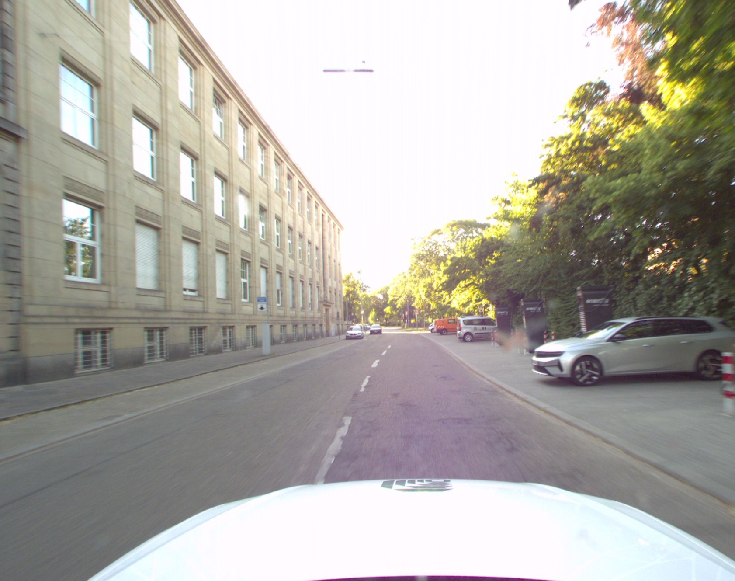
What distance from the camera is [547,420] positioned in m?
6.30

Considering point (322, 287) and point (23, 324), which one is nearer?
point (23, 324)

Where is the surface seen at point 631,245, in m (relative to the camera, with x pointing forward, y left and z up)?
(13.90, -9.17, 1.52)

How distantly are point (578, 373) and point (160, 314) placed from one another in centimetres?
1631

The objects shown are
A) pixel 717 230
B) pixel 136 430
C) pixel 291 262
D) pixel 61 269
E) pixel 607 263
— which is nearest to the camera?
pixel 136 430

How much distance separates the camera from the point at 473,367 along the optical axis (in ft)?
46.2

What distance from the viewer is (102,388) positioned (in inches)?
465

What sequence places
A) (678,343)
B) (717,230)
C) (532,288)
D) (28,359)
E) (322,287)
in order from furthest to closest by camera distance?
1. (322,287)
2. (532,288)
3. (28,359)
4. (717,230)
5. (678,343)

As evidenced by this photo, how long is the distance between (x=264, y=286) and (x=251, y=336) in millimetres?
5000

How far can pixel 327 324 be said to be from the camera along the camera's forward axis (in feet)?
169

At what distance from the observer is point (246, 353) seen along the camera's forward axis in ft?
80.2

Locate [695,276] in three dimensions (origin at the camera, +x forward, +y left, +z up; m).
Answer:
(12.56, -10.51, 0.45)

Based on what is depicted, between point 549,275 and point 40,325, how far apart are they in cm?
2274

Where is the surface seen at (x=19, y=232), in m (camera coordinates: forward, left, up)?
(12.69, 9.32, 1.49)

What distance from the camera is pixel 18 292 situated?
12.6 metres

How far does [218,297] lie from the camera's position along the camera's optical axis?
967 inches

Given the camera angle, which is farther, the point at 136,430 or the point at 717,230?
the point at 717,230

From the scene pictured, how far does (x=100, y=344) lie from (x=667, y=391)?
16728mm

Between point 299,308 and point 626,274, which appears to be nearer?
point 626,274

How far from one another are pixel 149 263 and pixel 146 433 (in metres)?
13.4

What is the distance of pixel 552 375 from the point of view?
9019mm

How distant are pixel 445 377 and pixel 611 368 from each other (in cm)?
454

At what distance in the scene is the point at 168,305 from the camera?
19274 millimetres
